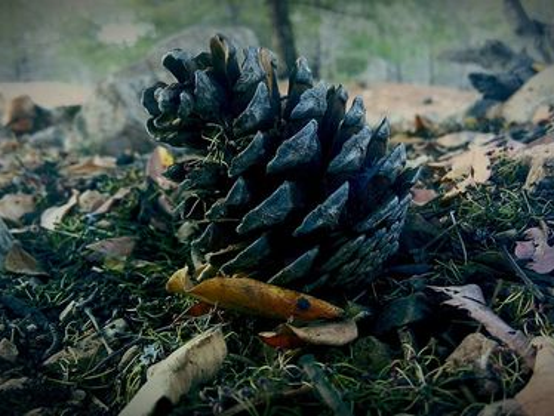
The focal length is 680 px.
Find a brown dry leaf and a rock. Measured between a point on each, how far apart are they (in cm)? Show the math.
Brown dry leaf: pixel (254, 298), depth ≈ 20.9 cm
Rock: pixel (126, 89), depth ≈ 71.5 cm
Gap across the image ≈ 21.9 cm
Depth gap = 71.5 − 20.9 = 50.6 cm
Straight-line distance = √(gap across the image² + depth gap²) = √(21.9² + 50.6²) = 55.1 cm
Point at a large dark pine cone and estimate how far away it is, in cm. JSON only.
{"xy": [279, 169], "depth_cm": 20.9}
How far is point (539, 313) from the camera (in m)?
0.20
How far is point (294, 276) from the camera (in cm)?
20.7
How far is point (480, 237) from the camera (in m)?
0.23
